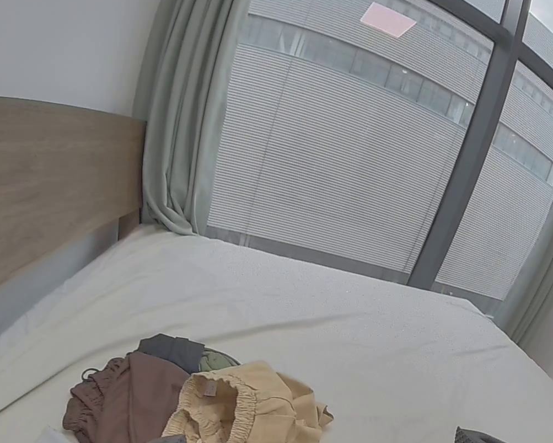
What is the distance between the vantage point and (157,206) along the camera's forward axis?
4.141 ft

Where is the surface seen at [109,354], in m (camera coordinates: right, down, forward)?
(-0.359, 0.256, 0.516)

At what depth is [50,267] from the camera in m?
0.696

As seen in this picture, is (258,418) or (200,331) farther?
(200,331)

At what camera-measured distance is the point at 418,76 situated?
139.7 cm

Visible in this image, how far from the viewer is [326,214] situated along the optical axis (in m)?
1.540

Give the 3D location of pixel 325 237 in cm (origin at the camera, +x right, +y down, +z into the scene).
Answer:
(26.8, 8.3, 156.7)

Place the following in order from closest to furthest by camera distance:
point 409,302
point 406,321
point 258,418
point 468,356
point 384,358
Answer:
point 258,418
point 384,358
point 468,356
point 406,321
point 409,302

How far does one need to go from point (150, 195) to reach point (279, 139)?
0.653 meters

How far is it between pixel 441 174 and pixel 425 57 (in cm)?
66.6

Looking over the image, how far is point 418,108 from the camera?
1.437m

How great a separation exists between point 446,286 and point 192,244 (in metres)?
1.483

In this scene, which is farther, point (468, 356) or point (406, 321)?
point (406, 321)

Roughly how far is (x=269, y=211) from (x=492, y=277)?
150.3 cm

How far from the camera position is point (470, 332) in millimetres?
1057

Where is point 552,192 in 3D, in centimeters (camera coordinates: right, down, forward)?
(183.7, -32.2, 144.4)

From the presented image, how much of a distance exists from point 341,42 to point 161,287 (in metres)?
1.371

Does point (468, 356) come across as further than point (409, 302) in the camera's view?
No

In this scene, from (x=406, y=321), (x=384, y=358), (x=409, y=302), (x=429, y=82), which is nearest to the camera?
(x=384, y=358)

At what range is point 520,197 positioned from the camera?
1.454 m

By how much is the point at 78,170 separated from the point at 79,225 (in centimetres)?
17.0

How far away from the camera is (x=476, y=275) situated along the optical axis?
1.546 metres

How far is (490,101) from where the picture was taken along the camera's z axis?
1.339 meters
